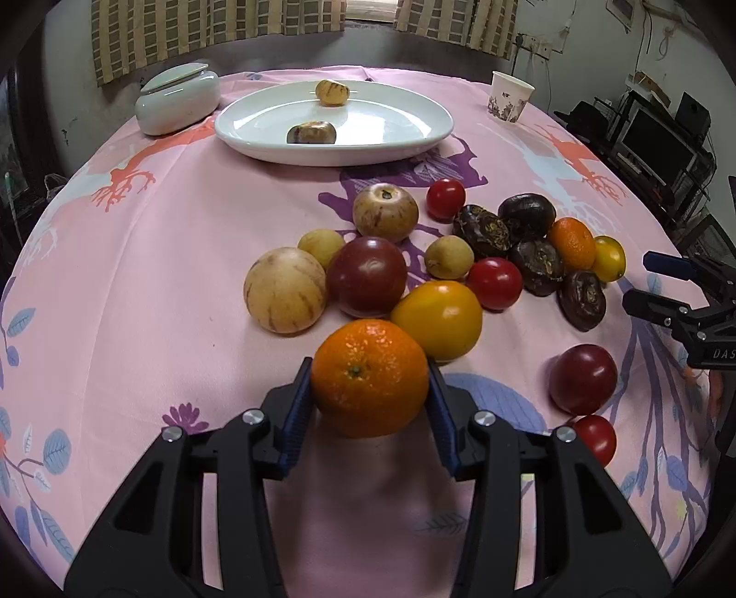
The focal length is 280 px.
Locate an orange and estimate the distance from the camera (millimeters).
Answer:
(370, 376), 88 millimeters

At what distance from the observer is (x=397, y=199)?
0.161 metres

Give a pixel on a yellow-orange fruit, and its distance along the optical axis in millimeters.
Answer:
(437,319), 116 millimeters

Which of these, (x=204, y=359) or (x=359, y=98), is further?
(x=359, y=98)

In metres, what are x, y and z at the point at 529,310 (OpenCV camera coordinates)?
(0.103, 0.012, 0.159)

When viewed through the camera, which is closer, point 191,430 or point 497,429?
point 497,429

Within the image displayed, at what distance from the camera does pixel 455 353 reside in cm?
12.0

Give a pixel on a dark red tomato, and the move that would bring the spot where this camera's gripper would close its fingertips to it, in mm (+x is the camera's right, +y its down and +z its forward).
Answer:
[368, 283], offset (0, -38, -7)

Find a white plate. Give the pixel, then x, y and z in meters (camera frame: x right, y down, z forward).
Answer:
[391, 120], at (0.029, -0.207, 0.296)

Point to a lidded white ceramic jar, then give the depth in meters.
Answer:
(177, 99), 0.244 meters

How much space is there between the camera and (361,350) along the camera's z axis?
93 mm

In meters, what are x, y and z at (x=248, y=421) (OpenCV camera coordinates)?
(-0.036, 0.039, 0.074)

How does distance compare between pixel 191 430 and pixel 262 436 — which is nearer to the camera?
pixel 262 436

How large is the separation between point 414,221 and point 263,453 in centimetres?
14.5

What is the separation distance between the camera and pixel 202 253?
6.27 inches

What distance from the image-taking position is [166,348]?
0.121m

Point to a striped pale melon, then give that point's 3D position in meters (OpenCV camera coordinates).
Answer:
(285, 289), at (-0.035, -0.001, 0.118)

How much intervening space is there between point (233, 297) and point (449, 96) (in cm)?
49.1

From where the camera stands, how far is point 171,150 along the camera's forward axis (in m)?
0.243

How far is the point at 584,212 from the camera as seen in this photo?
0.239 m

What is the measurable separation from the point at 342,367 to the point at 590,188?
0.395 meters

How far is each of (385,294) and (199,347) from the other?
0.324 feet

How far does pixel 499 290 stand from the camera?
141 mm
